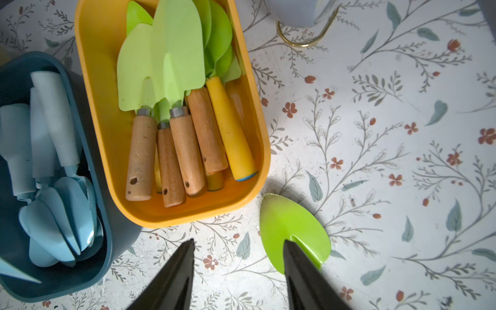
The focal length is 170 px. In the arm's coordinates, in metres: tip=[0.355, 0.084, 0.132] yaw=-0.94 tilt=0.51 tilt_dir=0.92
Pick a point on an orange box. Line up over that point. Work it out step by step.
Orange box: pixel (100, 16)
Going straight down, the gripper lands at: (257, 198)
Gap right in the picture ≈ -0.169 m
Gap up in the picture ≈ 0.190 m
Picture right, in the arm's axes = (cos(yaw), sin(yaw)) = (cos(-0.94), sin(-0.94)) = (0.590, -0.808)
Picture up, in the arm's axes = (-sin(yaw), cos(yaw)) = (0.808, 0.590)
Move = gap right · picture right + gap up · picture up = -0.169 · (0.590, -0.808) + 0.190 · (0.808, 0.590) = (0.054, 0.249) m
New position = tip + move = (0.355, 0.084) + (0.054, 0.249) = (0.409, 0.333) m
Length of the move = √(0.054² + 0.249²) = 0.255 m
Already lined up (within 0.02 m)? 0.255 ≥ 0.02, so no
